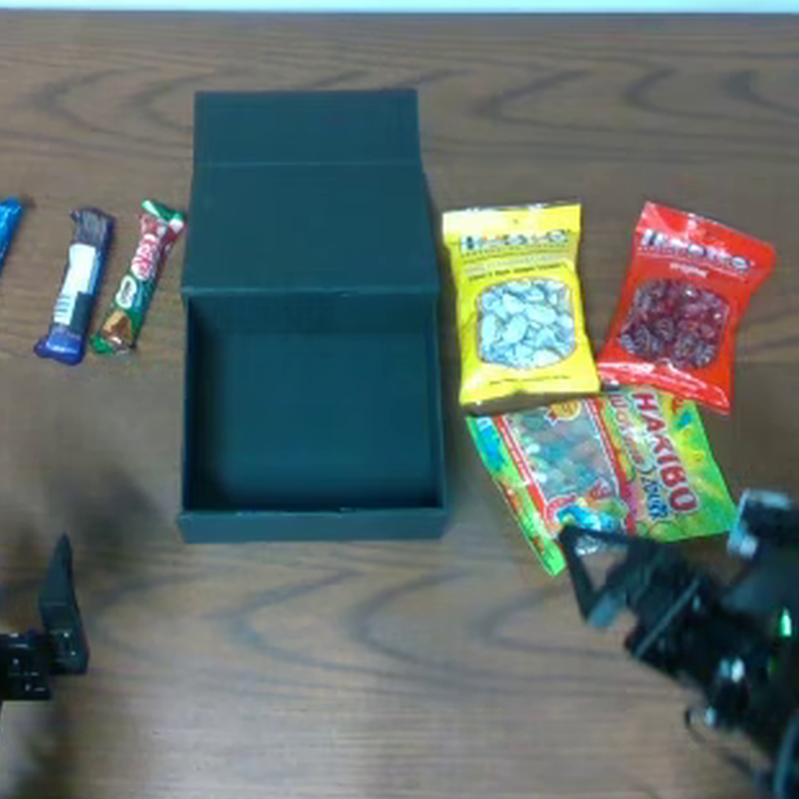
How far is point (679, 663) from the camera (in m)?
0.70
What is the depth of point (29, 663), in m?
0.70
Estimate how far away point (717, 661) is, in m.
0.68
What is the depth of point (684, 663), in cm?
69.4
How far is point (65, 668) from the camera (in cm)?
74.5
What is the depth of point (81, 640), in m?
0.73
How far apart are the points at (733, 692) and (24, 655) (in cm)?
41.0
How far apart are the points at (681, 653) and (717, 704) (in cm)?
3.5
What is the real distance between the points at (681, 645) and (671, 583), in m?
0.04
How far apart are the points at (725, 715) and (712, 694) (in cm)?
1.3
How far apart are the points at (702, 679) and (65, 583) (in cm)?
38.4
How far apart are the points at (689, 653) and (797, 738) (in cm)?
8.0
